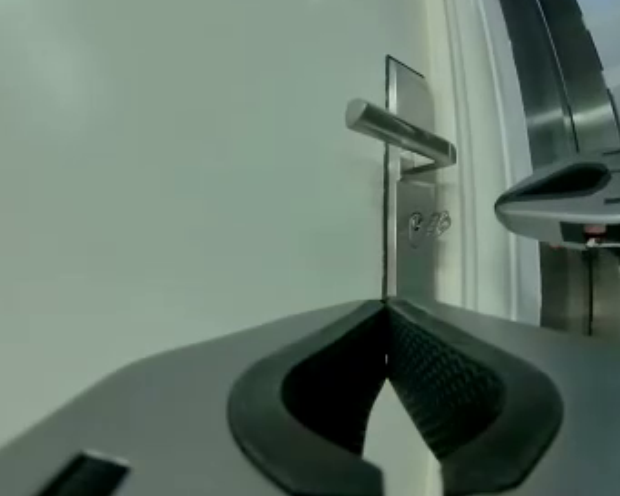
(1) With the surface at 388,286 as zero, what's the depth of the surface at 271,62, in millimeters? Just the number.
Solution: -68
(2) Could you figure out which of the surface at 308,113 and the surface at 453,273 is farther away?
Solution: surface at 453,273
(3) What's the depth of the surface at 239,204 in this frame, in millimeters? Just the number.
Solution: 196
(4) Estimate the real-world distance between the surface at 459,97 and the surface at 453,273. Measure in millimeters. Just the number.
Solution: 221
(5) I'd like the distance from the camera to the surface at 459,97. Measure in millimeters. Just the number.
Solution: 272
